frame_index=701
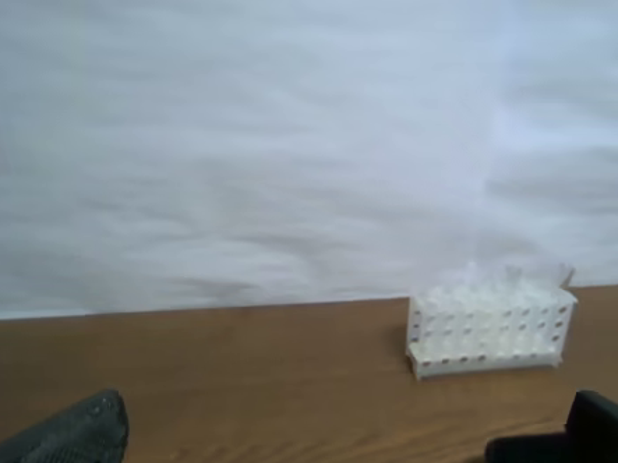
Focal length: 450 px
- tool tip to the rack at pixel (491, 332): 44 cm.
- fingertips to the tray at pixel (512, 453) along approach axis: 19 cm.
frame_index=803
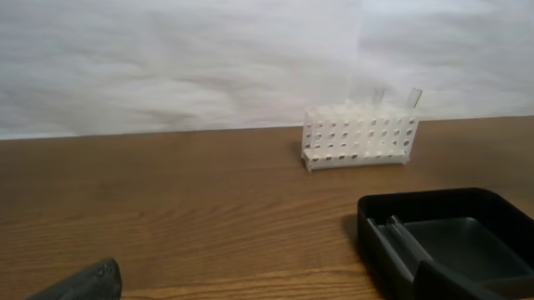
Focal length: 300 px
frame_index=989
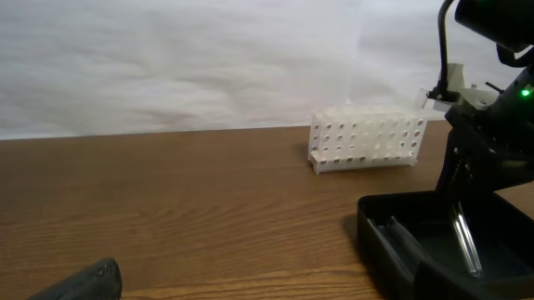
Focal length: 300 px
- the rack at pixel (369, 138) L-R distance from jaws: 15 cm to the right.
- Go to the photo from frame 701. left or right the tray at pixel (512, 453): Right.
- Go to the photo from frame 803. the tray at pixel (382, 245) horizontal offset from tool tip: 11 cm to the right.
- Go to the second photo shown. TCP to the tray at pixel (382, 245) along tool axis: 16 cm.
